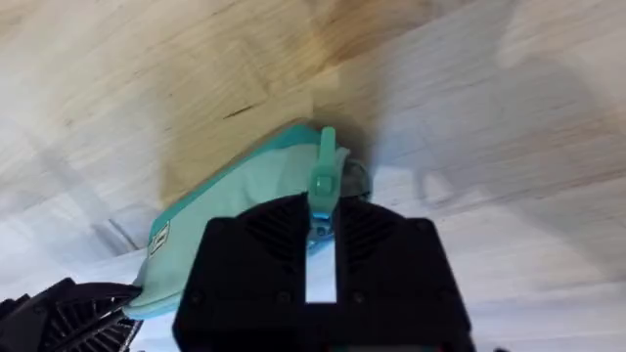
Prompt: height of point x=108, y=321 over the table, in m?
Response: It's 0.098 m up.

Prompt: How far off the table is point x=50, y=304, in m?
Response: Its height is 0.113 m.

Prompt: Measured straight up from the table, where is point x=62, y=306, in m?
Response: Its height is 0.110 m.

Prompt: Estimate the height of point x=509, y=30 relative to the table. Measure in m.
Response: It's 0.000 m up.

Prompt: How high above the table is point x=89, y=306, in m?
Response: Its height is 0.100 m.

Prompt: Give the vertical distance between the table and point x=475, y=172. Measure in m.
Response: Its height is 0.000 m.

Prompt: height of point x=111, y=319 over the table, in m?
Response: Its height is 0.096 m.

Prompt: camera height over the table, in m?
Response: The camera is at 0.235 m.

